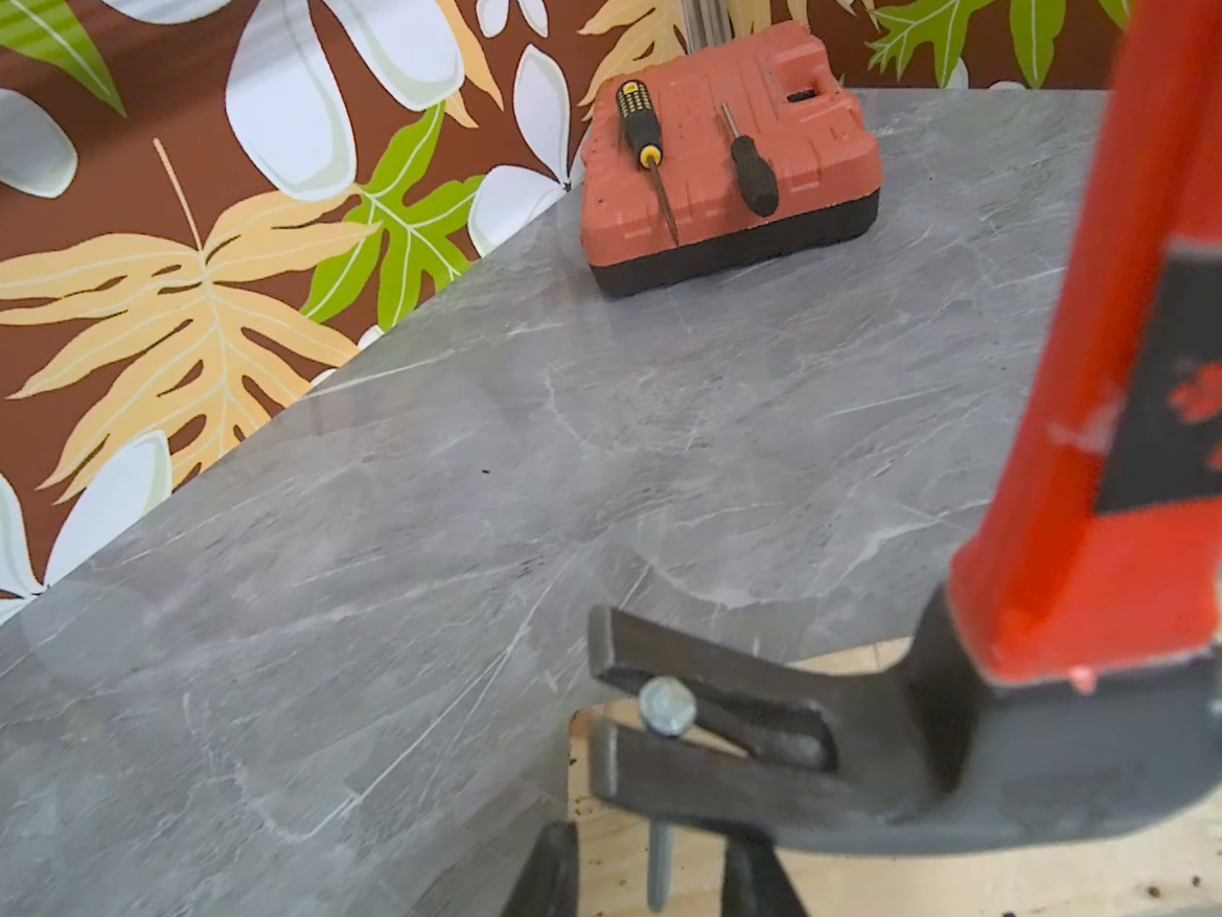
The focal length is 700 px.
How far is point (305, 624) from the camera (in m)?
0.35
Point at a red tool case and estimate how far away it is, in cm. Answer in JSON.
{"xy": [770, 75], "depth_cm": 52.4}
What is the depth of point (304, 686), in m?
0.33
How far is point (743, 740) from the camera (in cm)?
8.9
